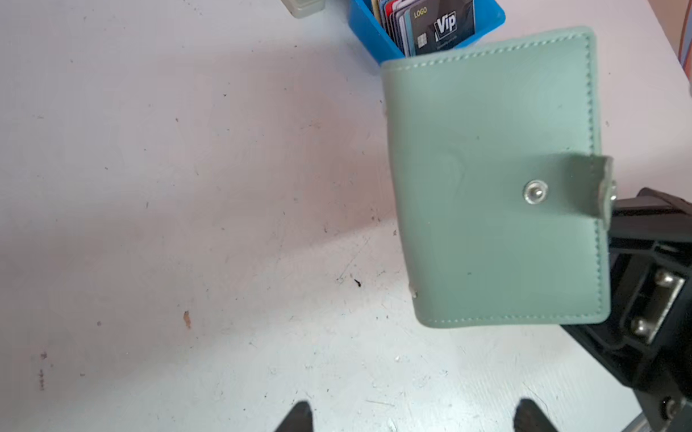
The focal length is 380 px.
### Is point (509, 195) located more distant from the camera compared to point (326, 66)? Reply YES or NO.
NO

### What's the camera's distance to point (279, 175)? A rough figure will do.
29 centimeters

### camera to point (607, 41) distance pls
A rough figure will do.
43 centimeters

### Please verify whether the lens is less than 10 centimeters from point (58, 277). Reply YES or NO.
NO

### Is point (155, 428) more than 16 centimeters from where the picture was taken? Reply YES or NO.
YES

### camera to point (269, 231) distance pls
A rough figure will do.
28 centimeters

